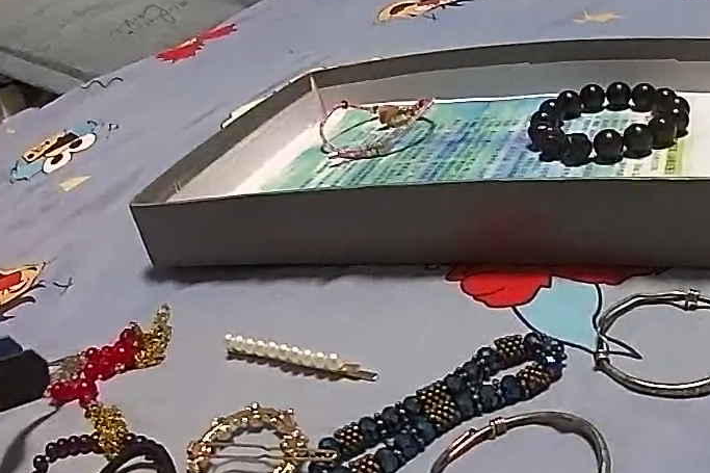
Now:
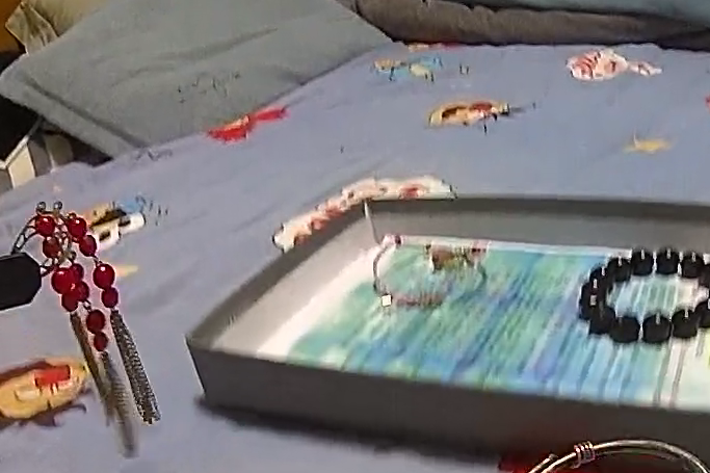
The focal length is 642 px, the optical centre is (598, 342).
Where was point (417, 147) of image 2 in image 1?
[365, 40]
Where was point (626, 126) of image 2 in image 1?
[576, 4]
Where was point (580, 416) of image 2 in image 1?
[526, 204]
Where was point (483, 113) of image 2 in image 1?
[432, 6]
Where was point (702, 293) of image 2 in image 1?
[654, 116]
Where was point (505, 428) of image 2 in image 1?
[450, 231]
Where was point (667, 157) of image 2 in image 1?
[618, 25]
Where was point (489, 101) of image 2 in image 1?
out of view
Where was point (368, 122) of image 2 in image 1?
[317, 26]
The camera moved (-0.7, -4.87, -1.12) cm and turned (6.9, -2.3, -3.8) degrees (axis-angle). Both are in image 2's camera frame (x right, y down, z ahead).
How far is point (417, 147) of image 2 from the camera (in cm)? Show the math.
Match in image 1: (365, 40)
Lens distortion: too large to triangulate
Estimated depth ≈ 62.3 cm
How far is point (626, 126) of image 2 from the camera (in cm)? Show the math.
Match in image 1: (576, 4)
Lens distortion: too large to triangulate
Estimated depth ≈ 66.4 cm
